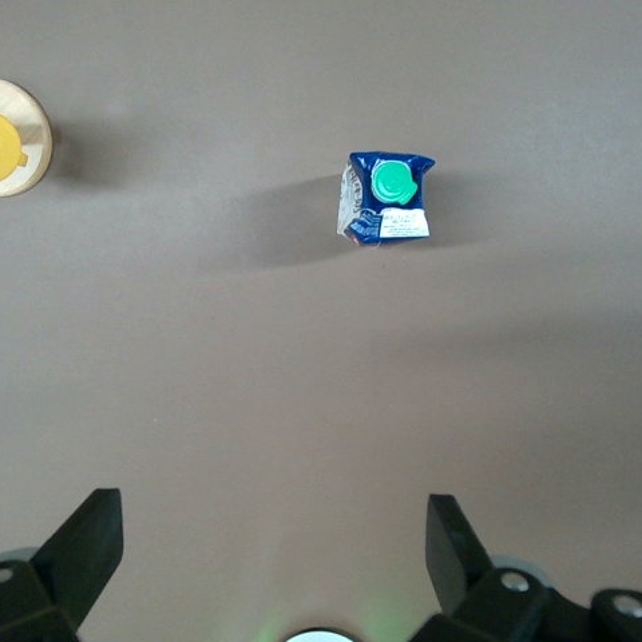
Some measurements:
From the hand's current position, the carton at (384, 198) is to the right.
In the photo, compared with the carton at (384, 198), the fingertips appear lower.
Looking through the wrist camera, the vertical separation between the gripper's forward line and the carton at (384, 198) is 14.0 cm up.
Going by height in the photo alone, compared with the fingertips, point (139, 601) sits lower.
